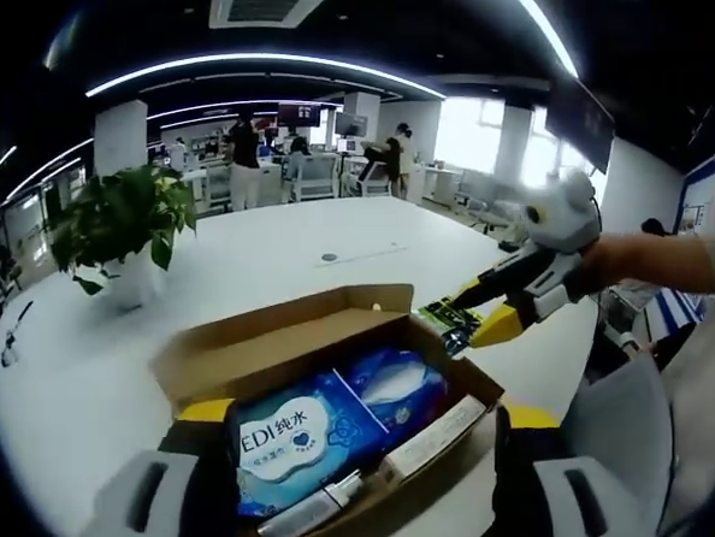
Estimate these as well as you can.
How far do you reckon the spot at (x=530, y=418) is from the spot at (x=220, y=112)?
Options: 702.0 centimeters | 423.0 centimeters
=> 702.0 centimeters
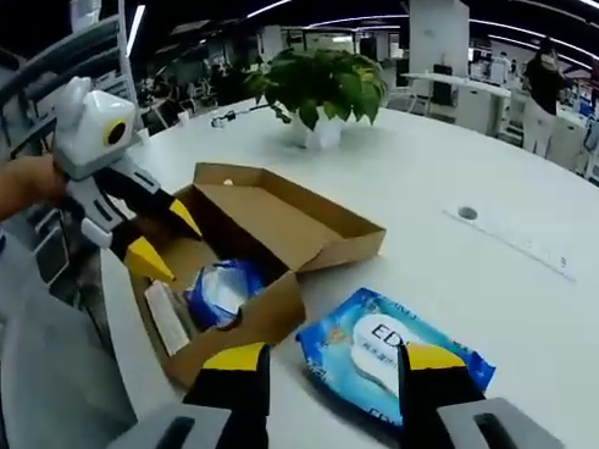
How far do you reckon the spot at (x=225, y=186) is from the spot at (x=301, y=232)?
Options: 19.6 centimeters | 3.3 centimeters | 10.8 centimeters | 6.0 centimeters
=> 19.6 centimeters
